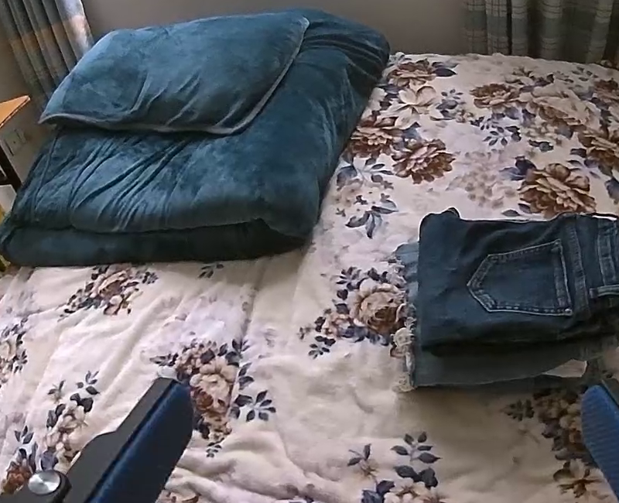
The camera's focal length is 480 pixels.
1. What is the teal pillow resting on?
The pillow is on top of the folded teal bedding.
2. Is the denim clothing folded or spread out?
Folded
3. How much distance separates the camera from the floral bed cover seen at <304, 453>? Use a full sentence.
Relative to the camera, the floral bed cover seen at <304, 453> sits at a depth of 608 mm.
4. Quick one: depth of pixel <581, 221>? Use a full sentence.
In this image, the depth of pixel <581, 221> is roughly 545 mm.
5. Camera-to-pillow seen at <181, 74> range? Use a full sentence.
Looking through the camera, the pillow seen at <181, 74> is about 1003 mm away.
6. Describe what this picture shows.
A gripper's two blue-padded fingers reach over a bed with a flowery cover, on which lie folded plush teal bedding with a matching pillow and some folded dark denim.
